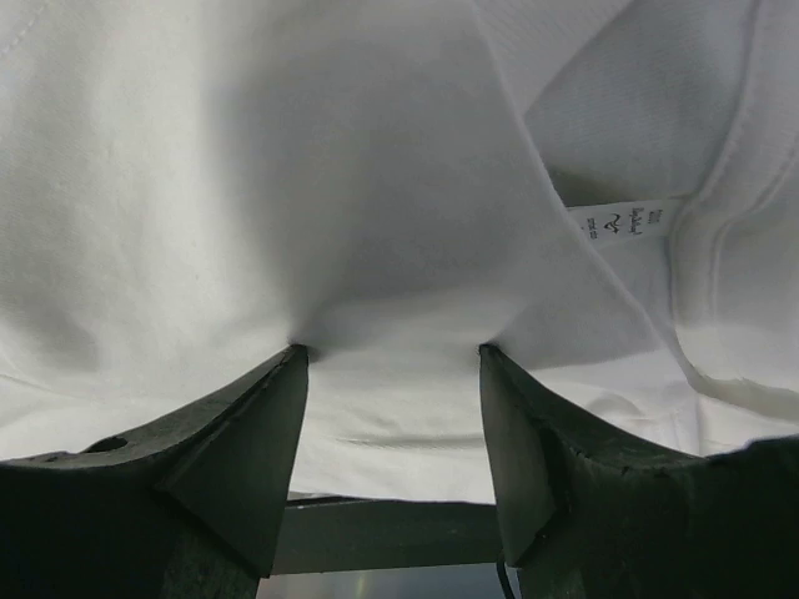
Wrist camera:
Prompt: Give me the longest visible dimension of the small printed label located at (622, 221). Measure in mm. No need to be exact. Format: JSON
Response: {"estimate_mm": 23}

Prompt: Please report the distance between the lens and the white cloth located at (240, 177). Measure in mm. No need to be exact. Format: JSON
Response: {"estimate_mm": 116}

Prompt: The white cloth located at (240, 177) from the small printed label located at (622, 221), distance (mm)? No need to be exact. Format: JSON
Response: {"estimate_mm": 92}

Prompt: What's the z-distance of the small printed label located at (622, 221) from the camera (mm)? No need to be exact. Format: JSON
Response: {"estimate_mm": 118}

